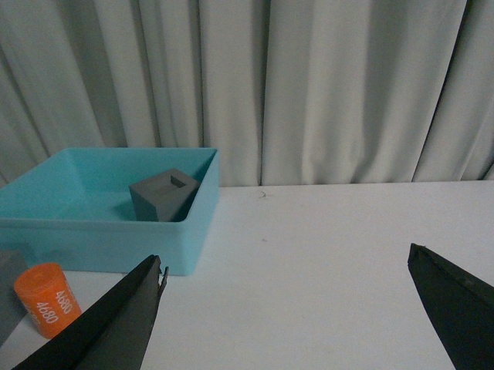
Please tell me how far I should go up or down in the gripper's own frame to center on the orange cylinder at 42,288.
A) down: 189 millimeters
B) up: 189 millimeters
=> A)
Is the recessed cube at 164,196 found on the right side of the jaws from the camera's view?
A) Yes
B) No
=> B)
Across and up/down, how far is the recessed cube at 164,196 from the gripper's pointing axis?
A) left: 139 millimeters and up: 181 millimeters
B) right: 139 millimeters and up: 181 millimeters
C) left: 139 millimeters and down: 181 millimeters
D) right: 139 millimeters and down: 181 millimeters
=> C)
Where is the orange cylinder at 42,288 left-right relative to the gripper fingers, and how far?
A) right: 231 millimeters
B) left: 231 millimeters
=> B)
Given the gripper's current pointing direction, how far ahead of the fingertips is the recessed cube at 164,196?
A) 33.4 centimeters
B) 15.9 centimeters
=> A)
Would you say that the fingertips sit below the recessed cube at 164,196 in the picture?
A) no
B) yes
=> B)
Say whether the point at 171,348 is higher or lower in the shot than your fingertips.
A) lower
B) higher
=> A)
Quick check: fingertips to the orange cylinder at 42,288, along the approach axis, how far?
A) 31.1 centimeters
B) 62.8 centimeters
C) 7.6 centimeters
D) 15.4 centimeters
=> D)
